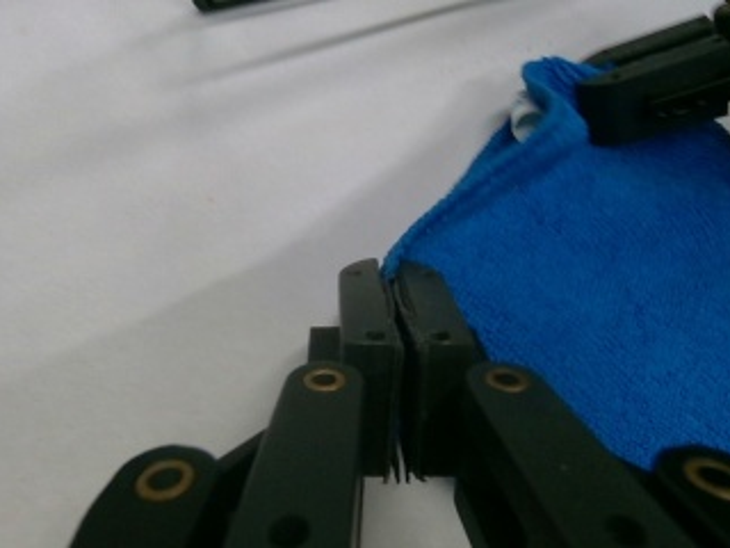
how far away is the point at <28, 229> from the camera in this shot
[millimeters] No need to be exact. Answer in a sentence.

The depth is 107 mm.

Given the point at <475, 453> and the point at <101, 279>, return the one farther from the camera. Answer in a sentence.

The point at <101, 279> is more distant.

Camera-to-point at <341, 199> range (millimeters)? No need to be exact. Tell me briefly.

About 141 mm.

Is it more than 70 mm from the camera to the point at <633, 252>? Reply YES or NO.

YES.

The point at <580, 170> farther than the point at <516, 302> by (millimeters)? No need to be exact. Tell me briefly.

42 mm, approximately.

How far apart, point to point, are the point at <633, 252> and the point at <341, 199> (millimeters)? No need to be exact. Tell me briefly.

About 89 mm apart.

